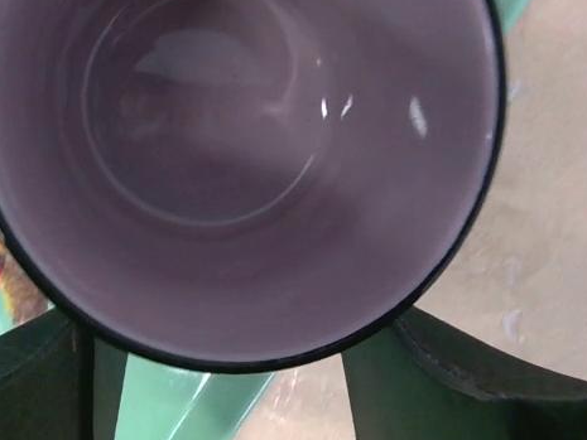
Question: How far from the camera would you say the mug at 230,133 is (centimeters)? No need to be exact. Tell me briefly.
Answer: Around 13cm.

Question: How far from the camera would you say the surface at 128,378 is (centimeters)? No need to be exact. Tell me briefly.
Answer: Around 18cm.

Question: How far from the camera would you say the surface at 442,180 is (centimeters)? No need to be exact. Tell me briefly.
Answer: Around 10cm.

